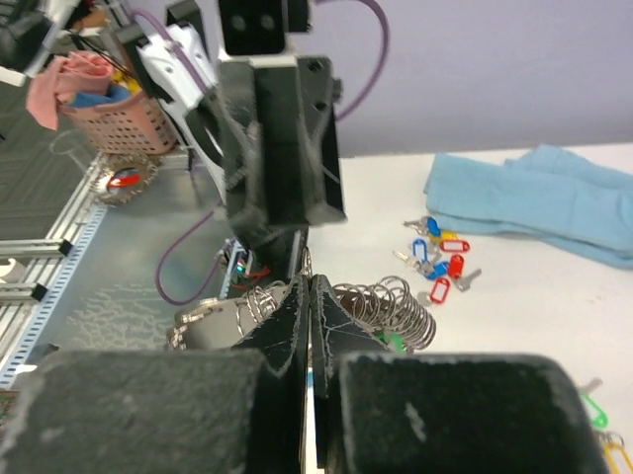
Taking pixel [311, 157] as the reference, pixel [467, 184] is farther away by 51.6 cm.
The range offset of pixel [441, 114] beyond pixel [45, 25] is 18.8 cm.
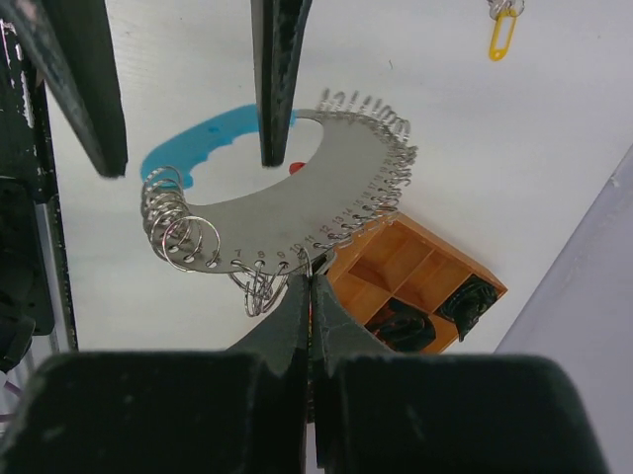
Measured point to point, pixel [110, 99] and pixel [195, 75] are 28.8 cm apart.
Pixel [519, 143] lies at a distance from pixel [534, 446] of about 53.0 cm.
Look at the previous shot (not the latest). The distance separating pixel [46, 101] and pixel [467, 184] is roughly 89.6 cm.
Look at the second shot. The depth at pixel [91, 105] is 8.4 cm.
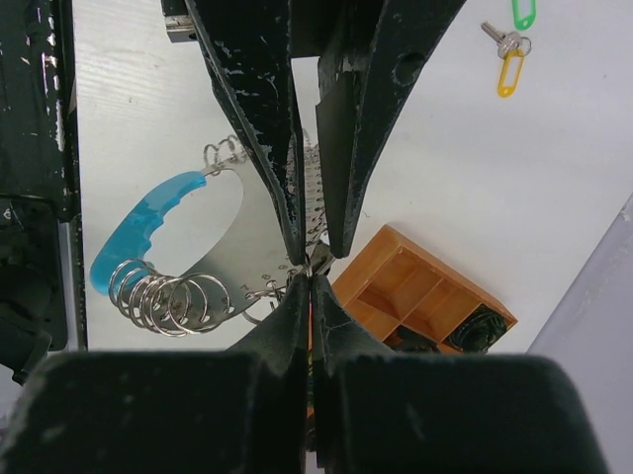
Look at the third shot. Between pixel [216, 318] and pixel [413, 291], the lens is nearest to pixel [216, 318].
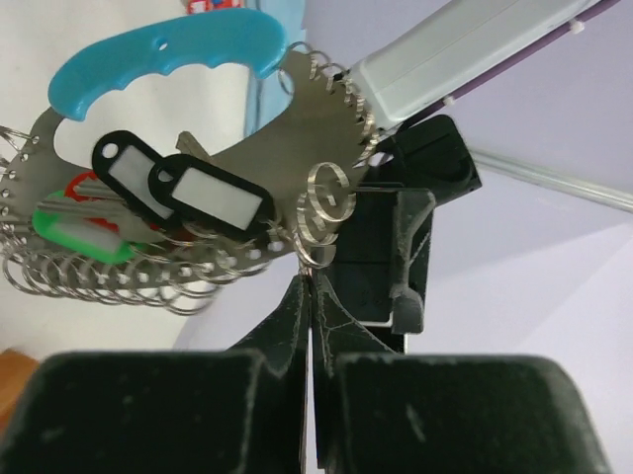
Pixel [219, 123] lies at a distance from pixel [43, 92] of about 30.3 cm.
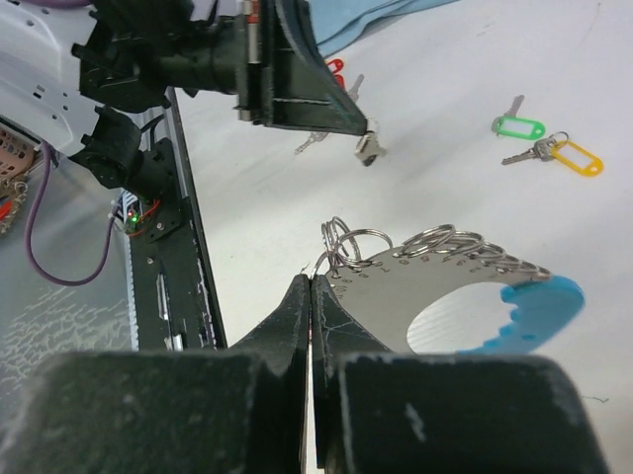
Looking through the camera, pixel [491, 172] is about 40.2 cm away.
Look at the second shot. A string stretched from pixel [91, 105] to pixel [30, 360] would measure 52.6 cm.
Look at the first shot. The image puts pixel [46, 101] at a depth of 83.6 cm.
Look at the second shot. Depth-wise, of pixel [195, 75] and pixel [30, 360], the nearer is pixel [195, 75].
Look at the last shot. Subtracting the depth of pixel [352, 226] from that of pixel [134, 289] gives 10.2 cm.
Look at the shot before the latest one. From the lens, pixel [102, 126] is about 38.9 cm away.
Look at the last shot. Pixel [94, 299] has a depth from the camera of 57.6 cm.
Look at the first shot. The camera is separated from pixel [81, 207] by 89.0 cm.
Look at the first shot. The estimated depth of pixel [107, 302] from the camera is 71.7 cm.
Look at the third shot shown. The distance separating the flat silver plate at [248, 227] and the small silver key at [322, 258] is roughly 3.7 cm.
